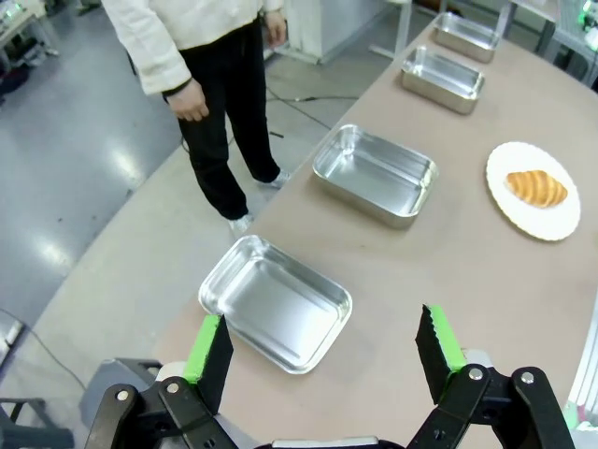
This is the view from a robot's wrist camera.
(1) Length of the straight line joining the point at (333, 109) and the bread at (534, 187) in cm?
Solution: 156.5 cm.
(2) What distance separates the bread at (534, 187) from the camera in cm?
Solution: 51.5 cm.
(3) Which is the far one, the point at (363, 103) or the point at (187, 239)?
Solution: The point at (187, 239).
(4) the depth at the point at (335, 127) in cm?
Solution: 63.4 cm.
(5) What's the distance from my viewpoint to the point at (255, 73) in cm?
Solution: 104.4 cm.
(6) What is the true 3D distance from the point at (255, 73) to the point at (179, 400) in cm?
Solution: 112.1 cm.
